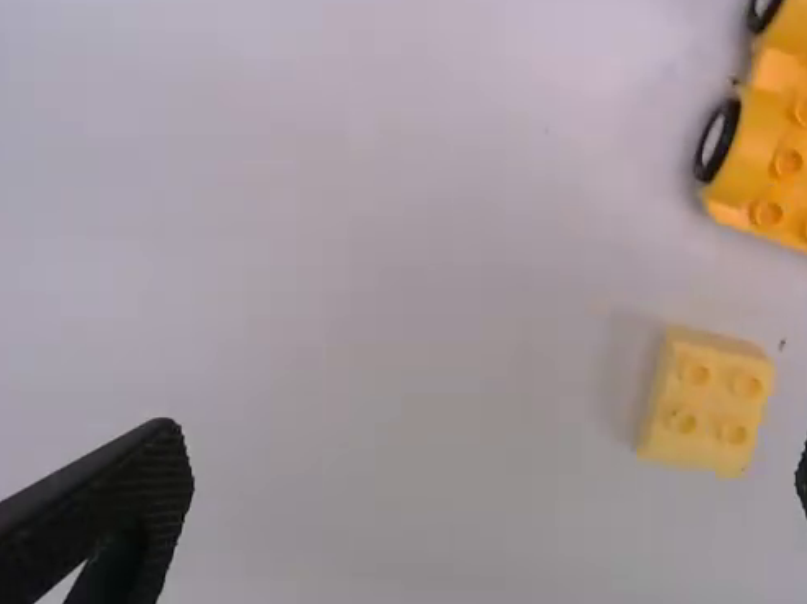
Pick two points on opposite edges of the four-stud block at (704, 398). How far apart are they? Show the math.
True size ≈ 4.3 cm
Opposite edges: (691, 466), (717, 337)
Size in pixels = √((717 - 691)² + (466 - 337)²) = 132 px
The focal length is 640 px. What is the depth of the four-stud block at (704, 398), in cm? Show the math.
Depth = focal length · true size / size in pixels = 640 · 4.3 / 132 = 20.8 cm
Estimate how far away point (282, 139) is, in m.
0.22
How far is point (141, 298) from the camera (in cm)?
23.7
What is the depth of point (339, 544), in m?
0.24
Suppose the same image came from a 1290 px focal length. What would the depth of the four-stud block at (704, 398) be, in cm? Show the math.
Depth = focal length · true size / size in pixels = 1290 · 4.3 / 132 = 42.0 cm
